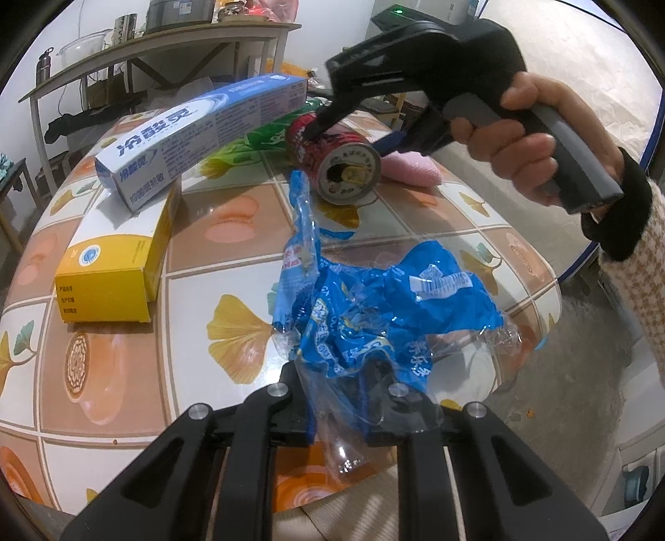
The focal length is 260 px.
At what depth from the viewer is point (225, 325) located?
0.433ft

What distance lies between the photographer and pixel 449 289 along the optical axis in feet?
0.406

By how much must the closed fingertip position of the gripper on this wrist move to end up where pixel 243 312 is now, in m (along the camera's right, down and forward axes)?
(-0.051, -0.016, 0.009)

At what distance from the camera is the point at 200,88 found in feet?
3.178

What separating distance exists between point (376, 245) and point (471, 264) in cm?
9.6

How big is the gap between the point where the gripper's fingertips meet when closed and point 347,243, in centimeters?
9.2

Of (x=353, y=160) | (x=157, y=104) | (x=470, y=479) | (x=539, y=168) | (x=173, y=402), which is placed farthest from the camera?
(x=157, y=104)

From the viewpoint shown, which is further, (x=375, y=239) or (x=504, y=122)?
(x=375, y=239)

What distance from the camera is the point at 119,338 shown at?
0.107 meters

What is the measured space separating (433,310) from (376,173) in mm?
149

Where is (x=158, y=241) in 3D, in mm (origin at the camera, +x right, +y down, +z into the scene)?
(-111, -24, 135)

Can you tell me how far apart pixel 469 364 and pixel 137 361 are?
0.204 meters

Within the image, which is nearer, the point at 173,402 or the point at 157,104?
the point at 173,402

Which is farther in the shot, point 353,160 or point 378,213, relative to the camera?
point 378,213

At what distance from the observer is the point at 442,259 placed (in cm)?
13.9

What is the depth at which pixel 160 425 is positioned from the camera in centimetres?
8.8

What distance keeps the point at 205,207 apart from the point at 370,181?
0.149 meters

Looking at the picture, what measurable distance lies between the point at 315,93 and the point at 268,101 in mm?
1191

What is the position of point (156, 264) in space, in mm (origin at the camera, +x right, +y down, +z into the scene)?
(-110, -10, 133)

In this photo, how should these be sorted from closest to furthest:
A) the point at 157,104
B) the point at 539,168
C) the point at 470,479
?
1. the point at 470,479
2. the point at 539,168
3. the point at 157,104

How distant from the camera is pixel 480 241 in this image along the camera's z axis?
243mm

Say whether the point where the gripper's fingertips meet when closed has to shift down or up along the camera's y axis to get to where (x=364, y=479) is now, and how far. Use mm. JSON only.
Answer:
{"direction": "down", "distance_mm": 64}

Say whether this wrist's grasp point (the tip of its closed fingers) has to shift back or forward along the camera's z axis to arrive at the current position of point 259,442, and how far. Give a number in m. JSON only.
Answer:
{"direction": "back", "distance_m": 0.075}

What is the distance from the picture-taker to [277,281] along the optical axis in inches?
6.25

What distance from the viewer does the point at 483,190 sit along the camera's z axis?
1.374m

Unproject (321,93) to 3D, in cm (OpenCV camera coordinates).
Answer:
(-5.6, -94.9, 105.5)

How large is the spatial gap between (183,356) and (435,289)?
0.136 meters
